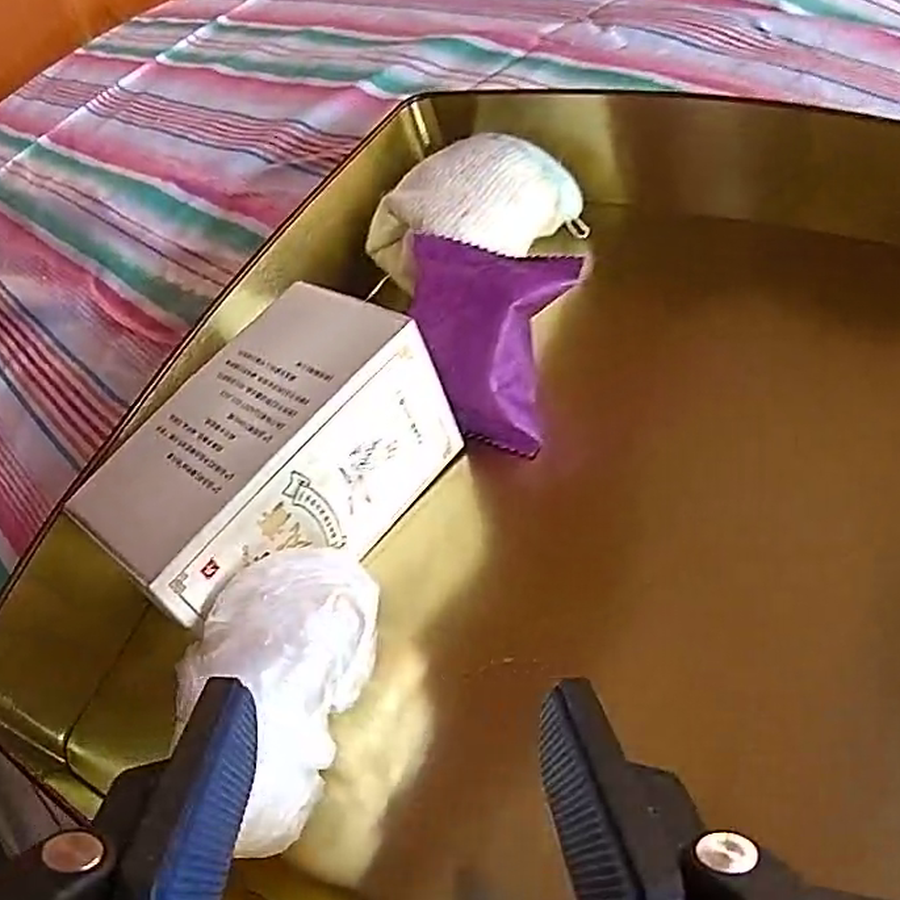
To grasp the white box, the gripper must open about 3.7 in.
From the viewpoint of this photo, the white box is 7.8 in away.
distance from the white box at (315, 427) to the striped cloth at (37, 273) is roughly 11.7 in
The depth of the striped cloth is 16.1 in.
